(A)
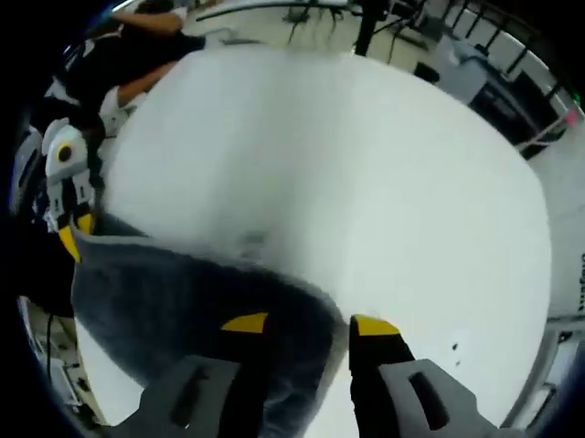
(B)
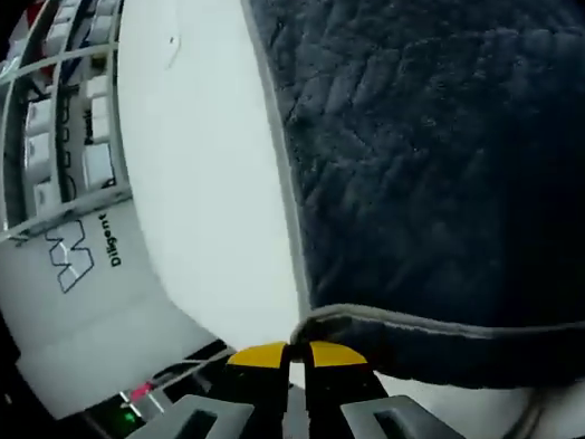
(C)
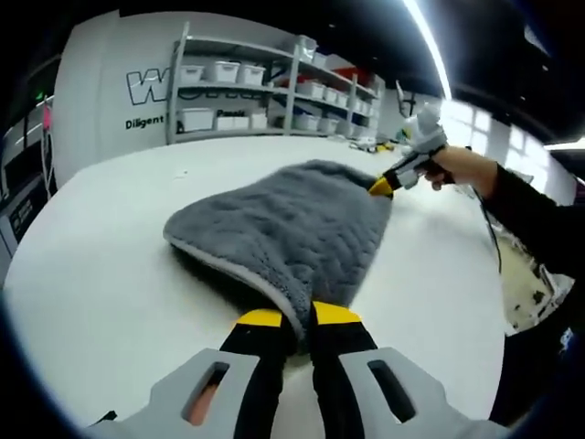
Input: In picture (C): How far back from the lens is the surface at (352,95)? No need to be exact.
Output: 308 centimeters.
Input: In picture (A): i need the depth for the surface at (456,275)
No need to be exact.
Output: 17 centimeters.
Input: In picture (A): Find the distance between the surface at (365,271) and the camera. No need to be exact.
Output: 17 centimeters.
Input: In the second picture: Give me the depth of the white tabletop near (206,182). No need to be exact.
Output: 24 centimeters.
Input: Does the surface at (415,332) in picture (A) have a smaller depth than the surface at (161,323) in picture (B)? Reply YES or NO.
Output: YES.
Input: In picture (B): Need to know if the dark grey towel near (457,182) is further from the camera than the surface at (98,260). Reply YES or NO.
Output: NO.
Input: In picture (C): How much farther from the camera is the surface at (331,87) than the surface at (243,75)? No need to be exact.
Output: 178 centimeters.
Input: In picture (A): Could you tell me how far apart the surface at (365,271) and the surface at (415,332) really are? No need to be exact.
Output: 9 centimeters.
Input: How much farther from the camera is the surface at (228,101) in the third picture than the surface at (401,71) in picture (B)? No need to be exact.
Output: 226 centimeters.
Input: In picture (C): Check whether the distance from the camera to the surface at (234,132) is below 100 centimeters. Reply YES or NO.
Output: NO.
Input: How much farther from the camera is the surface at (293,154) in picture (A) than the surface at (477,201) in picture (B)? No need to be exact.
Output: 11 centimeters.
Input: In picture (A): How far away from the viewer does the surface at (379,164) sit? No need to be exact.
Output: 19 centimeters.
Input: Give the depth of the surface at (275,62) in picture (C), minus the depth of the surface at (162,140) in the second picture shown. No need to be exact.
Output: 190 centimeters.
